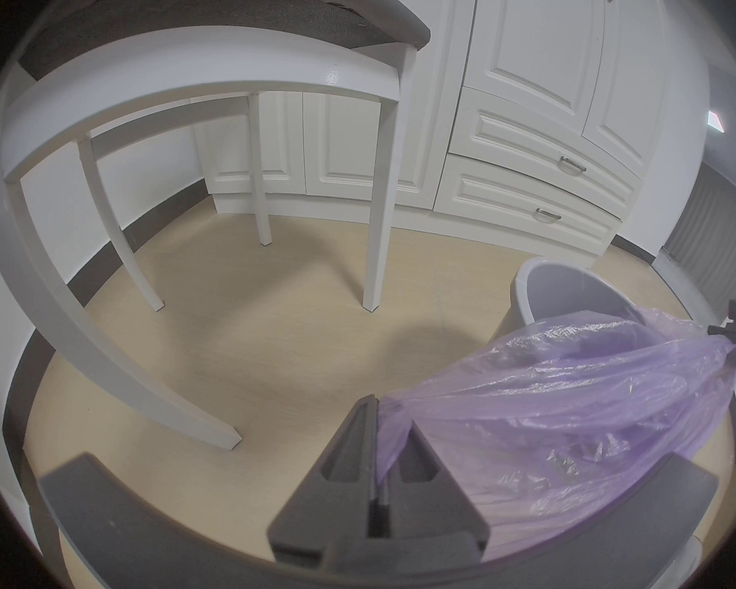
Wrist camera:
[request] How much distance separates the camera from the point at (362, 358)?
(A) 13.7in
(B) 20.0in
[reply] (A)
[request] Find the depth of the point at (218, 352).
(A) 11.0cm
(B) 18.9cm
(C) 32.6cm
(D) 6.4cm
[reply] (C)
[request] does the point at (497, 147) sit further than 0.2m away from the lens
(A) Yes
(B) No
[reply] (A)
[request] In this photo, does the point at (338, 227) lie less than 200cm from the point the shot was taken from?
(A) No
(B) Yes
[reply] (B)
